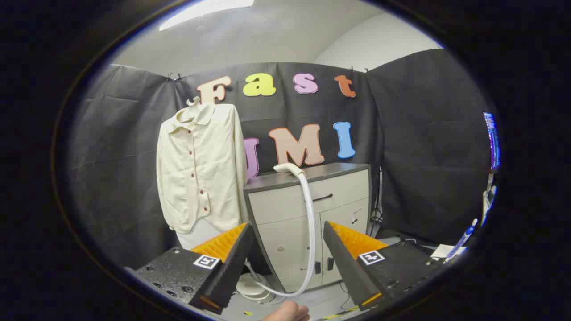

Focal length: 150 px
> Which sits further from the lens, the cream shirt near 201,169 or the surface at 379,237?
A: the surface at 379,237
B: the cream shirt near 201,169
A
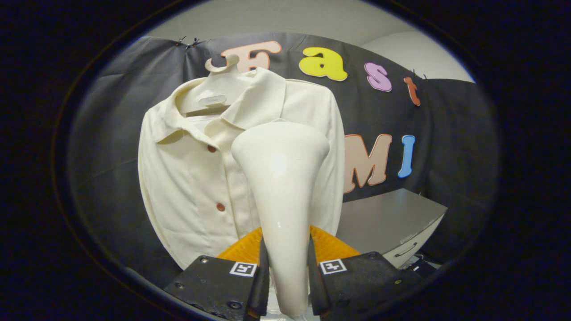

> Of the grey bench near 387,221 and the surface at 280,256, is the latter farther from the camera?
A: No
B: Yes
A
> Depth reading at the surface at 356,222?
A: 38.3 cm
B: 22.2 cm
A
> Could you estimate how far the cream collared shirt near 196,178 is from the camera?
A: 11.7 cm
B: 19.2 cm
B
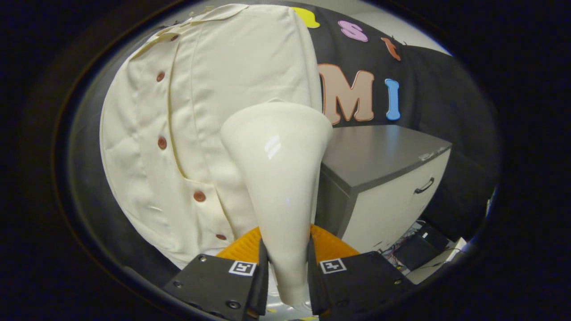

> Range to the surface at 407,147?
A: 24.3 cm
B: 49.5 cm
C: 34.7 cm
A
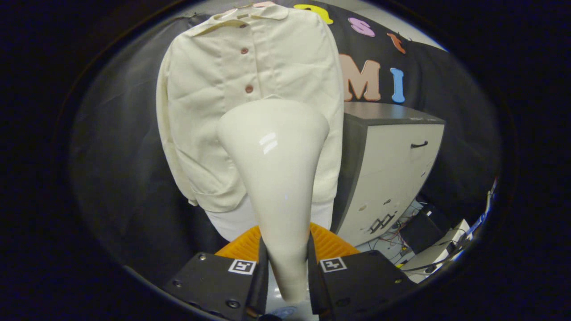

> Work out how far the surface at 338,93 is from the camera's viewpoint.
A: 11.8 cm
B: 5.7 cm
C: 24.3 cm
C
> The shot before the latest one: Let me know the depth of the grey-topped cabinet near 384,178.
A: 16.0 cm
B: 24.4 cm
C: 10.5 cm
A
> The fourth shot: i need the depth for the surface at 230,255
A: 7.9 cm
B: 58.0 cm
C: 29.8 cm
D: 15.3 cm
A
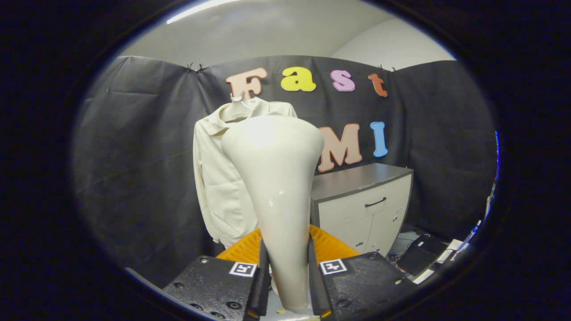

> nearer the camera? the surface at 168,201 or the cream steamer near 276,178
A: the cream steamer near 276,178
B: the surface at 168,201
A
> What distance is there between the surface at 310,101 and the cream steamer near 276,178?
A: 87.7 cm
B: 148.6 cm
A
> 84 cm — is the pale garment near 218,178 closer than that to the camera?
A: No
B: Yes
B
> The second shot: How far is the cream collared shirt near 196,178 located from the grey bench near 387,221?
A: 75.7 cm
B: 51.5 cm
B
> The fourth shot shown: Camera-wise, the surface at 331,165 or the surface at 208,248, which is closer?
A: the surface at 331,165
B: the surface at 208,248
A
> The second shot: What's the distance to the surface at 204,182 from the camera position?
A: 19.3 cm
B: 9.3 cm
A
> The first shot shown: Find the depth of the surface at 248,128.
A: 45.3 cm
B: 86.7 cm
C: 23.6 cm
B
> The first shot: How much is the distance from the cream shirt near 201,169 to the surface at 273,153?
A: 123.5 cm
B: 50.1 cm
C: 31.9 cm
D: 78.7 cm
B
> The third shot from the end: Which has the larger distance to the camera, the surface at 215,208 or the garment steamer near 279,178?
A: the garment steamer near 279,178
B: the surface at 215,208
B
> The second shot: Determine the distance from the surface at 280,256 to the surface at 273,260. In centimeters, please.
1.0 cm
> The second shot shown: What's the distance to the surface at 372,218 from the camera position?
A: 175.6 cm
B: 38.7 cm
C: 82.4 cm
B
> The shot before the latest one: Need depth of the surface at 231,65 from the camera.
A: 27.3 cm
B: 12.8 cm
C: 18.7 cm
C
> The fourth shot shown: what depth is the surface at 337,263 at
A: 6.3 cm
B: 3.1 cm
A
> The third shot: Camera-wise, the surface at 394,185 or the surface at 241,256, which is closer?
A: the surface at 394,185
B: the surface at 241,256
B
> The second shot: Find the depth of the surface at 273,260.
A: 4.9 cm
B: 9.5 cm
B
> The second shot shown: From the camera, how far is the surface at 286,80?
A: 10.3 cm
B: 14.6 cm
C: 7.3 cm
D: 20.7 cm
D
